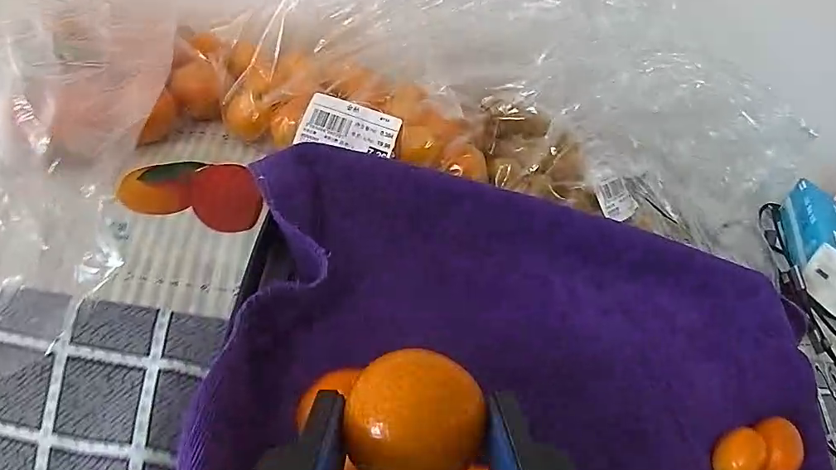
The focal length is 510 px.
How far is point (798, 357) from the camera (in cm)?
25.9
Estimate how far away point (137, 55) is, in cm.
23.4
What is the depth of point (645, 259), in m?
0.289
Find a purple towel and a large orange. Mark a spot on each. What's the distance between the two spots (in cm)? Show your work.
Purple towel: pixel (636, 345), depth ≈ 26.9 cm
Large orange: pixel (415, 416), depth ≈ 10.4 cm
Gap across the image ≈ 12.6 cm
Depth gap = 26.9 - 10.4 = 16.5 cm
Distance = √(gap across the image² + depth gap²) = √(12.6² + 16.5²) = 20.8 cm
